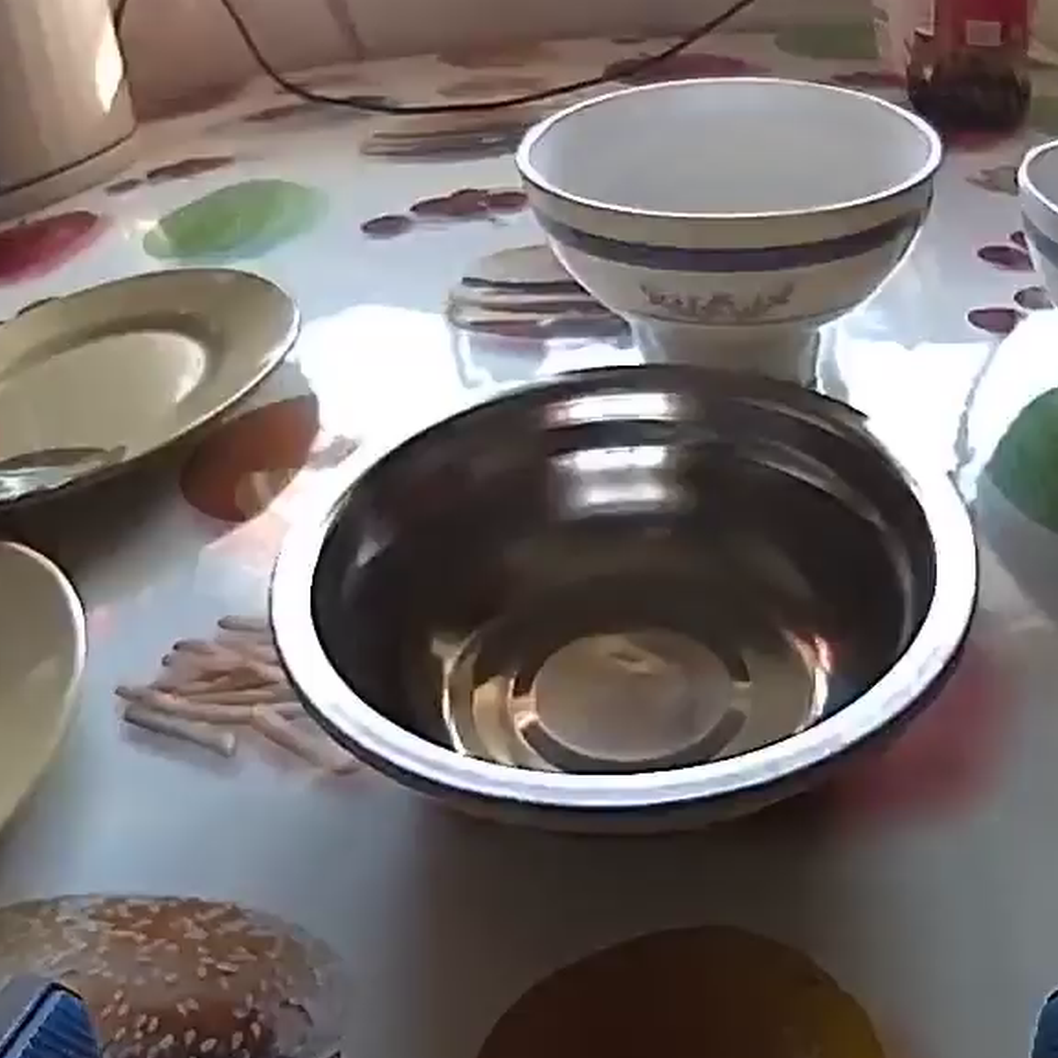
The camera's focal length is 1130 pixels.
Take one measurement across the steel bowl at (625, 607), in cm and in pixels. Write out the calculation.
True span ~ 12.4 cm
Edges: (271, 605), (972, 580)
Span in pixels = sqrt((972 - 271)**2 + (605 - 580)**2) = 701 px
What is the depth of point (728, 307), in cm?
26.0
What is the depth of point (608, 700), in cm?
22.6
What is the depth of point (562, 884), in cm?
19.6
